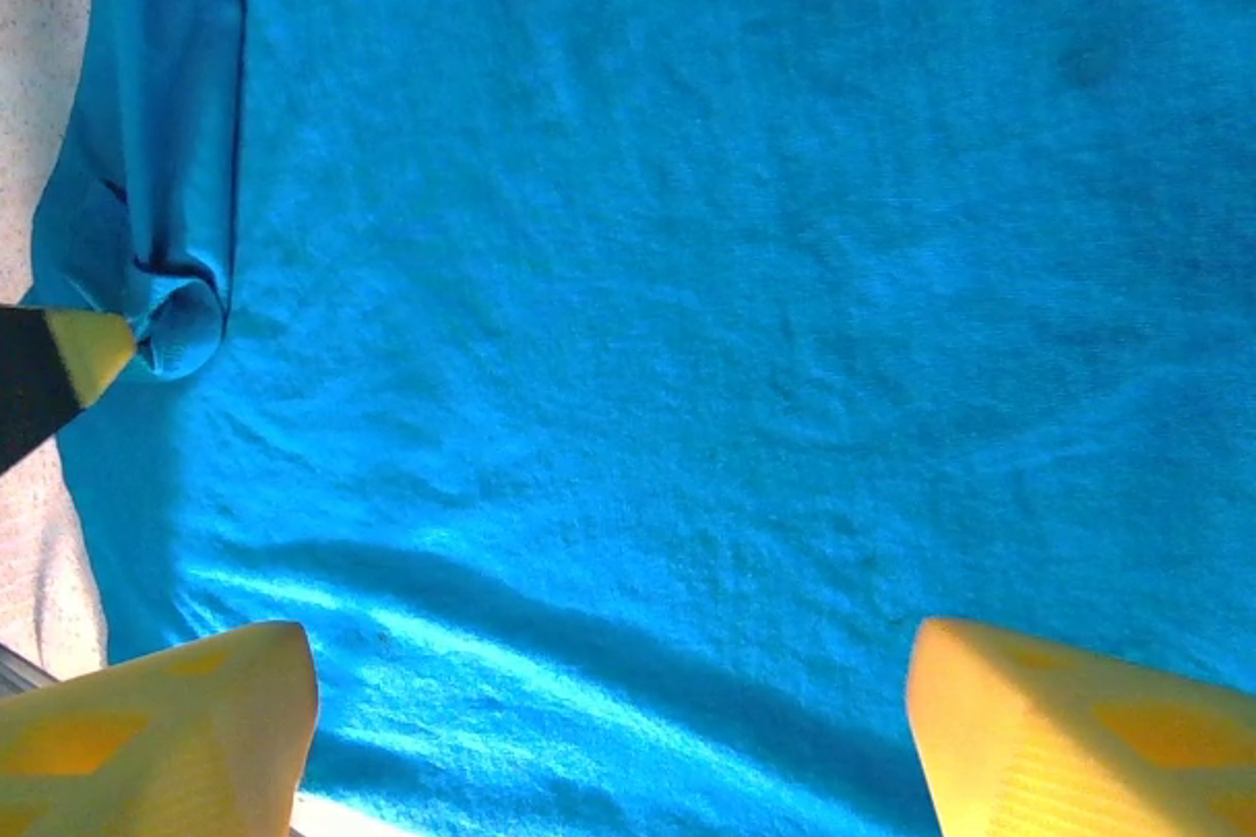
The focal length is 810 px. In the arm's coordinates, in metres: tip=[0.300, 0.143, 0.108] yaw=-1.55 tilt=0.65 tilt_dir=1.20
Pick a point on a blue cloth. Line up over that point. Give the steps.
Blue cloth: pixel (740, 261)
Spot straight below the gripper: (870, 440)
Offset right in the image: about -0.030 m
Offset up in the image: about 0.036 m
Image right, in the arm's axes = (cos(yaw), sin(yaw)) = (cos(-1.55), sin(-1.55)) = (0.021, -1.000)
Image up, in the arm's axes = (-sin(yaw), cos(yaw)) = (1.000, 0.021)
Move = offset right * image right + offset up * image up = -0.030 * (0.021, -1.000) + 0.036 * (1.000, 0.021) = (0.035, 0.031) m
New position = tip + move = (0.300, 0.143) + (0.035, 0.031) = (0.335, 0.174) m
Length of the move = sqrt(0.035^2 + 0.031^2) = 0.047 m
Lined up before the move (within 0.02 m)? 0.047 >= 0.02, so no
